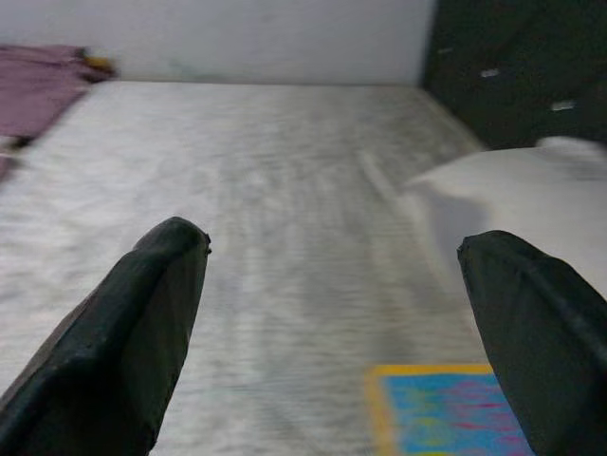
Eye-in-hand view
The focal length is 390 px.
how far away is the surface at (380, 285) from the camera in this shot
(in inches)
I'd estimate 23.3 in.
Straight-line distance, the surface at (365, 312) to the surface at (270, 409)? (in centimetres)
roughly 19.2 cm
